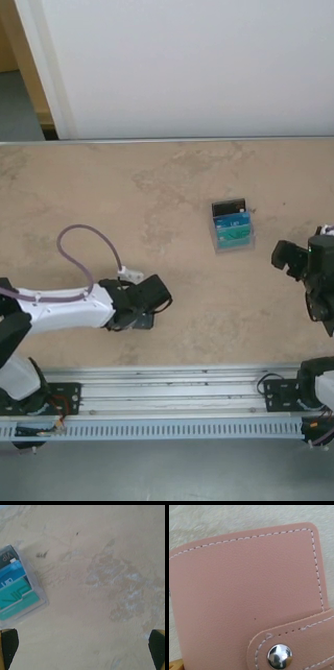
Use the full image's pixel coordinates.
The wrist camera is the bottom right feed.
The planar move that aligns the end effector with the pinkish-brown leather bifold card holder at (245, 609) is 0.01 m left and 0.04 m up.
